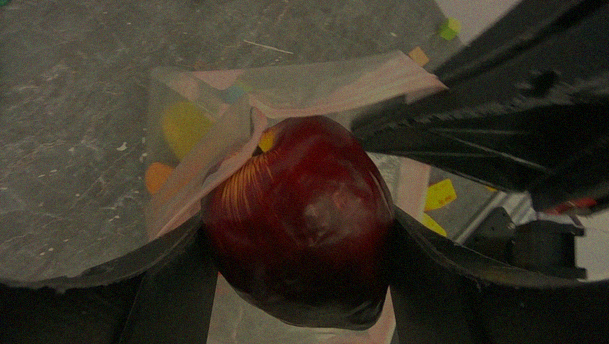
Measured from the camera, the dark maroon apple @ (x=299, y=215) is 0.095 meters away.
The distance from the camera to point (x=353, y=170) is 0.104 meters.
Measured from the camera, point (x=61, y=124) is 0.320 meters away.
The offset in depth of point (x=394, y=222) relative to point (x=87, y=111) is -0.211 meters.
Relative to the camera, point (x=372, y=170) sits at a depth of 0.111 meters.
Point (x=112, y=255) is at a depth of 0.312 meters.
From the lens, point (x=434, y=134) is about 0.128 meters away.
